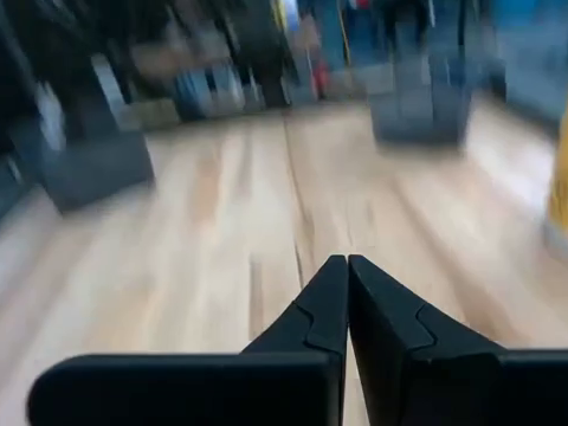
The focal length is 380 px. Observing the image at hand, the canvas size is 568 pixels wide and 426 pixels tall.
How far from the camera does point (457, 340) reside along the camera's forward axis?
2.35 inches

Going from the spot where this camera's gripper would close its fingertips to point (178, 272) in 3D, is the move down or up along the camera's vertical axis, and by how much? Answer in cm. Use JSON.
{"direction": "down", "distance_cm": 3.9}

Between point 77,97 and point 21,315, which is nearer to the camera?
point 21,315

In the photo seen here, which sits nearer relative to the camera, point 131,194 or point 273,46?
point 131,194

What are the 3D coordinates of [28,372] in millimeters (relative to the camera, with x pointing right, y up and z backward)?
(-190, -119, -303)

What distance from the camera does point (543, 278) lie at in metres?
0.289

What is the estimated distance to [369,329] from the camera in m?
0.080

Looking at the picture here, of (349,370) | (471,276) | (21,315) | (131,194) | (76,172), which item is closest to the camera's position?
(349,370)

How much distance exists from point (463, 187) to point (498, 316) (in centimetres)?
19.4

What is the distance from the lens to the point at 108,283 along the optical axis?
1.251ft

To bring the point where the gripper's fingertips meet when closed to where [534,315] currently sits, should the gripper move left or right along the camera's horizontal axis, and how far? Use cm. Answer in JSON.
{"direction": "right", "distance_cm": 16.1}

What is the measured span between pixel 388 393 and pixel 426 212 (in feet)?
1.156

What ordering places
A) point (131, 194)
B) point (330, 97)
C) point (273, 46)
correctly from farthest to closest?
point (330, 97)
point (273, 46)
point (131, 194)

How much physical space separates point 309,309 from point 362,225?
12.97 inches

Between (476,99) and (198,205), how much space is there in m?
0.521

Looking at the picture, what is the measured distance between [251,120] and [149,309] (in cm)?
48.1

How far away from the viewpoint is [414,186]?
44.4 centimetres

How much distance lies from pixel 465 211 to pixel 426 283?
12.0cm

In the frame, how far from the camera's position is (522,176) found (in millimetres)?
422

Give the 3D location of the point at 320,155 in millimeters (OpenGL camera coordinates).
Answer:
(54, 84, -559)

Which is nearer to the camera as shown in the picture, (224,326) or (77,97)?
(224,326)

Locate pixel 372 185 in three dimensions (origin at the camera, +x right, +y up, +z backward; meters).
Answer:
(0.107, 0.034, -0.460)

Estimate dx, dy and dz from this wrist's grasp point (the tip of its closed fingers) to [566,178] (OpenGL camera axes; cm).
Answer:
(20.2, 4.6, -17.6)

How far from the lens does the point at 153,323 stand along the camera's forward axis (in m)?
0.324

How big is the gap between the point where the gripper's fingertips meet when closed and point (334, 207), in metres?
0.326

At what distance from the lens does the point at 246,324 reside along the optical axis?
30.6 cm

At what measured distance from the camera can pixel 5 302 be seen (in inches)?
14.97
